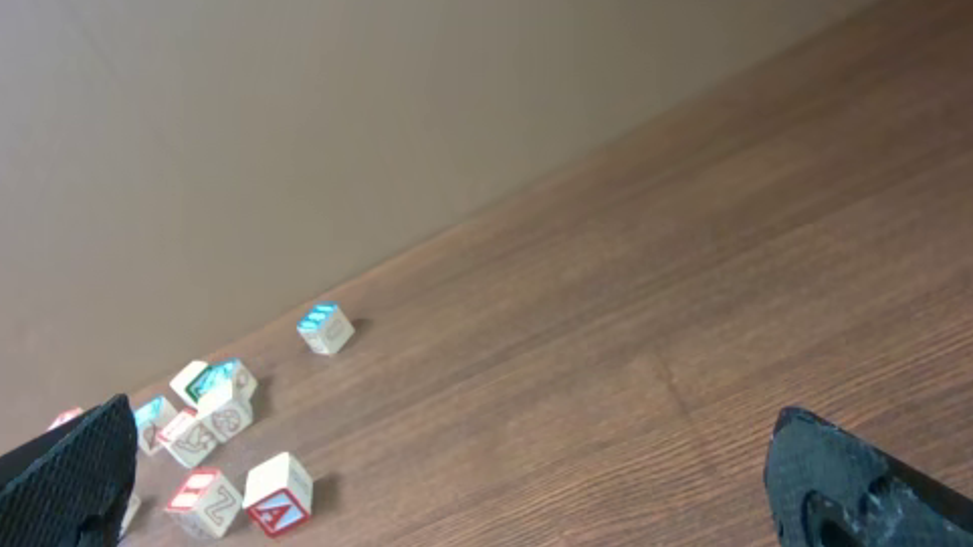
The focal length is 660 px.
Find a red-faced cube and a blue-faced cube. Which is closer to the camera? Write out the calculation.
Red-faced cube: pixel (204, 505), depth ≈ 41.0 cm
Blue-faced cube: pixel (326, 330), depth ≈ 54.0 cm
Comparison: 41.0 < 54.0
Closer to the camera: red-faced cube
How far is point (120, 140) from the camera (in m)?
0.59
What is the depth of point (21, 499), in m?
0.07
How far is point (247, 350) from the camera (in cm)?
62.9
